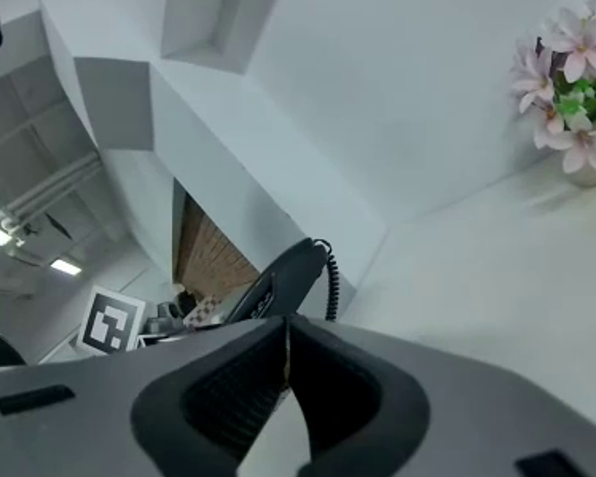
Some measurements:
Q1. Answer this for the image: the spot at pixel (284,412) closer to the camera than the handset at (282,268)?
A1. Nope

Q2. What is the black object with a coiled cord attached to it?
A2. A telephone handset

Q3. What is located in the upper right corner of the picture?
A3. Pale pink flowers

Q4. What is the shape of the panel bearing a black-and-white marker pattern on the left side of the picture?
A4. The panel is square.

